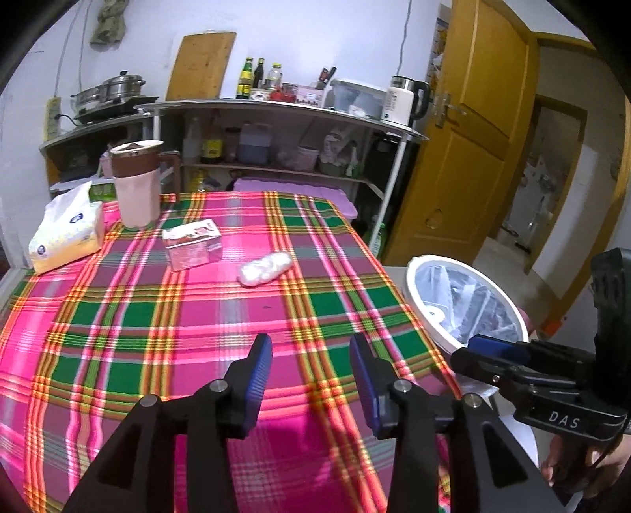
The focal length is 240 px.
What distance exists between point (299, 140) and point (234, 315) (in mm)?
1242

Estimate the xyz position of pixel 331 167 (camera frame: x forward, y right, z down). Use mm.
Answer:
(1146, 97, -549)

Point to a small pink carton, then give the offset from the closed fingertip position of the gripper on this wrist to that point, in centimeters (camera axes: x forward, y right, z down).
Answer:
(192, 244), offset (12.6, -14.0, -7.2)

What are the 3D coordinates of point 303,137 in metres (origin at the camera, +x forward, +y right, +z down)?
(1.183, -0.054, -0.763)

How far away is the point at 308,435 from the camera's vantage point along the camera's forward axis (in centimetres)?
15.3

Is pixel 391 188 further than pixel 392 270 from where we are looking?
No

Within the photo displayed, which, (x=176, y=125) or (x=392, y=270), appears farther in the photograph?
(x=392, y=270)

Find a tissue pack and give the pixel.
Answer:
(65, 233)

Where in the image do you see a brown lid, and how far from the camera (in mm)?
(135, 163), 251 mm

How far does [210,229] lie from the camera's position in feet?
0.93

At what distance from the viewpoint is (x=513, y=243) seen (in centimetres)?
237.2

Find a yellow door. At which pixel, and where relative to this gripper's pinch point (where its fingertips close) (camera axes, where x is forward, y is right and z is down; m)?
(465, 158), offset (0.827, 0.788, -0.639)

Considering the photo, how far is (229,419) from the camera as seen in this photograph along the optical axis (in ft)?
0.21

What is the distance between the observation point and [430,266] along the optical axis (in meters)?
0.40

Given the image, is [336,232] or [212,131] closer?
[336,232]

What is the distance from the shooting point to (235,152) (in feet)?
3.50

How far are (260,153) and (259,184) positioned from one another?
16.7 cm

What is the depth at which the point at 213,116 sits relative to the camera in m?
0.90

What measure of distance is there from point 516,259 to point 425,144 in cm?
213.5

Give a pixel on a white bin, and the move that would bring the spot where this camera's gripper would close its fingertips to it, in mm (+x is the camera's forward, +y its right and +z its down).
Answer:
[412, 294], offset (168, 131, -10)

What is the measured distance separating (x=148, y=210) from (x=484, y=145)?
145.5 centimetres

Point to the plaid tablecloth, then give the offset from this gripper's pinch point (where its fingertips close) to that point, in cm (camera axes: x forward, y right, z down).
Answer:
(197, 316), offset (9.1, -11.5, 0.6)

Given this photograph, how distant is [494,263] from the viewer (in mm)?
1725
